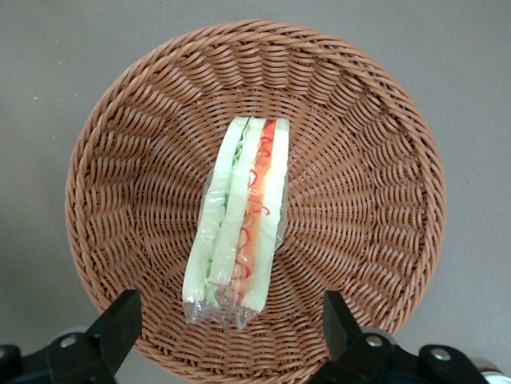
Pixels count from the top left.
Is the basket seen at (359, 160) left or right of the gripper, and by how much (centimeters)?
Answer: Approximately 10.4 cm right.
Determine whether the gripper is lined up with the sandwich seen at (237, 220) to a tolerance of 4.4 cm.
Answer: Yep.
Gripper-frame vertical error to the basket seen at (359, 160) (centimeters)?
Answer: You'd move 6.5 cm up.
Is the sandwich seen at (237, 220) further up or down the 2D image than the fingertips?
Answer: The sandwich seen at (237, 220) is further up in the 2D image.
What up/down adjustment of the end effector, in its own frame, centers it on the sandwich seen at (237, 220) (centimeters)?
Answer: Move the gripper 3.2 cm up.
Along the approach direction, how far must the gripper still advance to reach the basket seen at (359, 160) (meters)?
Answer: It's 0.124 m.
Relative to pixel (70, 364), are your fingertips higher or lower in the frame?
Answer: The fingertips are higher in the frame.
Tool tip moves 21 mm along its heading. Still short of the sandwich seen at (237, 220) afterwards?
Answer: Yep.
